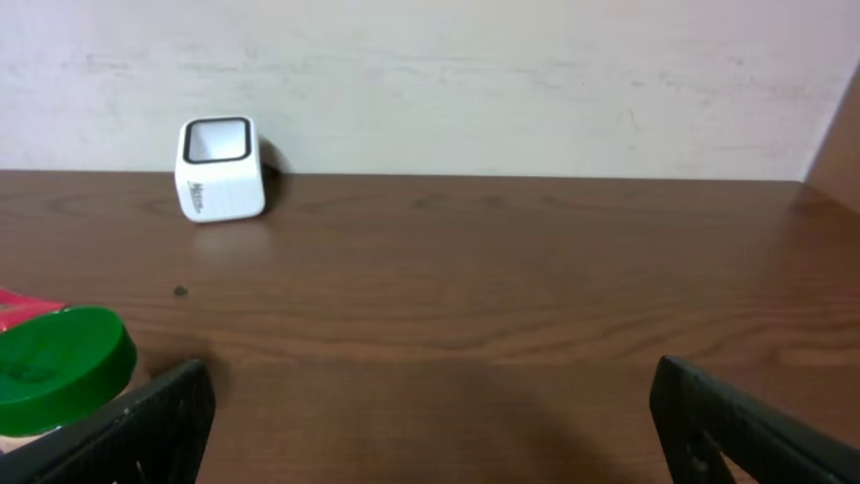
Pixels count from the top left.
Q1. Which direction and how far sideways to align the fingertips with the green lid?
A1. Approximately 6.9in left.

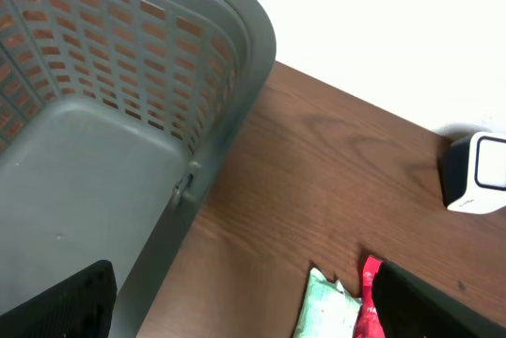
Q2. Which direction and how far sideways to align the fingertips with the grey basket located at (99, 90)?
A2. Approximately 7.9in left.

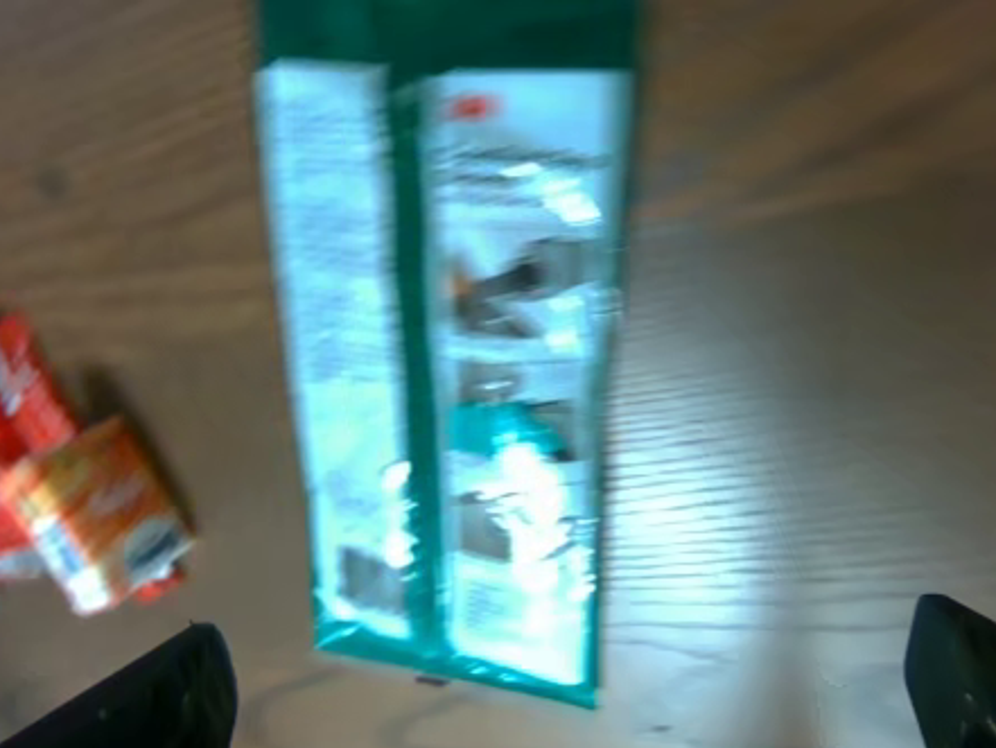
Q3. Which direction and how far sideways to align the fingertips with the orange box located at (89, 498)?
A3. Approximately 8.1in left.

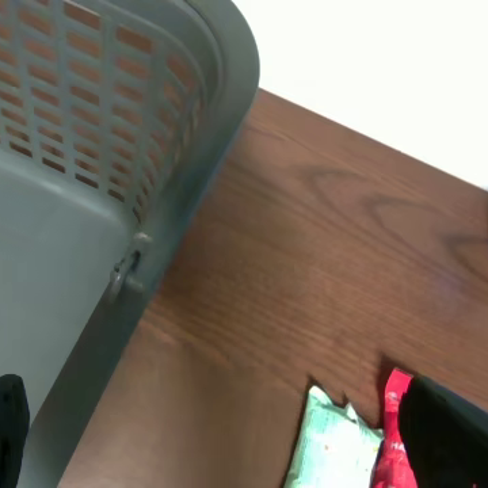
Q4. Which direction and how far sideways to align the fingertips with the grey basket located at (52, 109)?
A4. Approximately 5.2in left.

